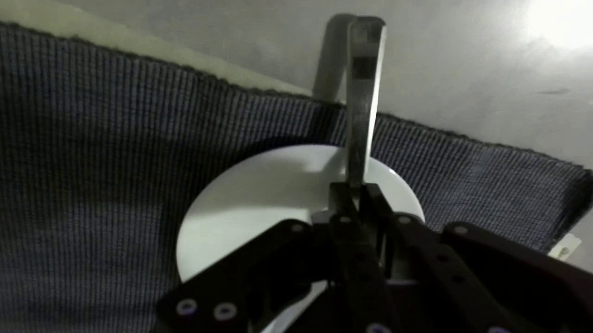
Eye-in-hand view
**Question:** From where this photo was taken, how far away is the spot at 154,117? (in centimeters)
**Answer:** roughly 16 cm

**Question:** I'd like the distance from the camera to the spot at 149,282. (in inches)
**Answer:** roughly 8 in

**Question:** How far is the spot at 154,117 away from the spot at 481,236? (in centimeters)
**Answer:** roughly 15 cm

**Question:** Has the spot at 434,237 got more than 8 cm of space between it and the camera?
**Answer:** yes

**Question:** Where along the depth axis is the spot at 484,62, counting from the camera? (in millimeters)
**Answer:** roughly 165 mm

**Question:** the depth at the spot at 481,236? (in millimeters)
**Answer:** roughly 116 mm

